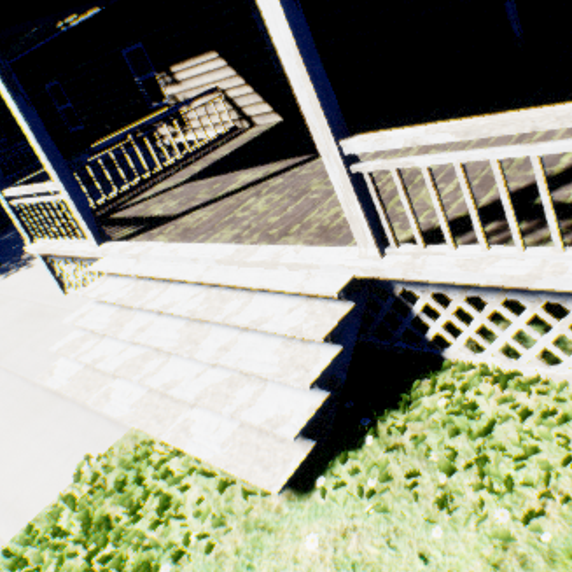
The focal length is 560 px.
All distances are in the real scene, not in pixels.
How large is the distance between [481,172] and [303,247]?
74.4 inches

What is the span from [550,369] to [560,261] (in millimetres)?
1041

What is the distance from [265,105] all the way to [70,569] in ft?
29.8

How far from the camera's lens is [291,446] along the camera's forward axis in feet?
14.8

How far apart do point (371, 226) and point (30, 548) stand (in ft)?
12.4

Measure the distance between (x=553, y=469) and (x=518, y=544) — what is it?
528mm

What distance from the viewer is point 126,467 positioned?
543 cm

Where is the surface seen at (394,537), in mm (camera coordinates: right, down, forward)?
(692, 1509, 3712)

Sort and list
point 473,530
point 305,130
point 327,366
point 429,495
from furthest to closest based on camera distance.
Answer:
point 305,130
point 327,366
point 429,495
point 473,530

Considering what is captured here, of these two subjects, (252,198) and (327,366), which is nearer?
(327,366)

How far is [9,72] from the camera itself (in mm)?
7113

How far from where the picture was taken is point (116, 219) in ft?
31.2

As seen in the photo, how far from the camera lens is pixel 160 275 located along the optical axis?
6.44 m

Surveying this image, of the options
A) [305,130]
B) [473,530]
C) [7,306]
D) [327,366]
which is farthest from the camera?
[7,306]

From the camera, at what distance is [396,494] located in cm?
396

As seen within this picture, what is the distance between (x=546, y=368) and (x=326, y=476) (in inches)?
70.8

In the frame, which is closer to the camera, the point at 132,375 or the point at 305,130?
the point at 132,375

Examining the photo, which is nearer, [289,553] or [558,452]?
[558,452]

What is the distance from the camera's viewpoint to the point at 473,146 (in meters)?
5.87

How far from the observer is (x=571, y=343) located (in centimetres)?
430

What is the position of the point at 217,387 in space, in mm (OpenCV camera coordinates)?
(-567, 837, 5226)

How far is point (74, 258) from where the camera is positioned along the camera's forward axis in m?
9.36

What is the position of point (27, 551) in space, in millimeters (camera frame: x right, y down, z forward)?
(-2028, 2051, 5166)
